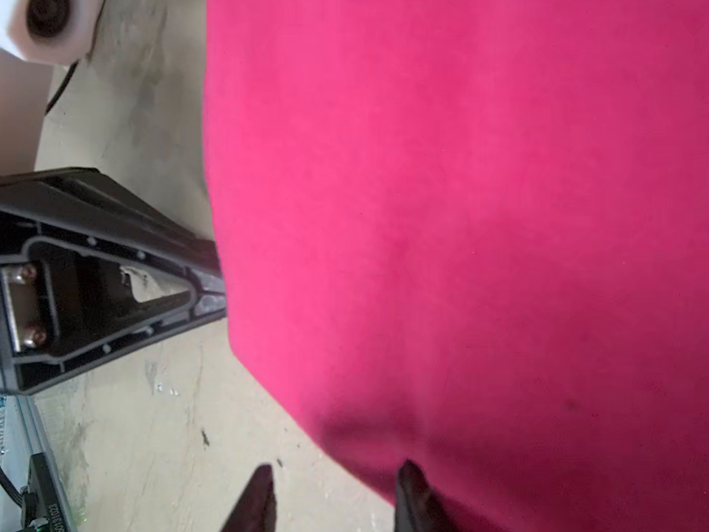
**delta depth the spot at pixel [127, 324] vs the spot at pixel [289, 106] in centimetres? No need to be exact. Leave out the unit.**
7

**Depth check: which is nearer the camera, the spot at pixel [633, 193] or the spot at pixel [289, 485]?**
spot at pixel [633, 193]

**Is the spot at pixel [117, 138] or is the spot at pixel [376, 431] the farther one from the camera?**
spot at pixel [117, 138]

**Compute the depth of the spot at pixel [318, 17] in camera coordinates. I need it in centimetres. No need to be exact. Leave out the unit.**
8

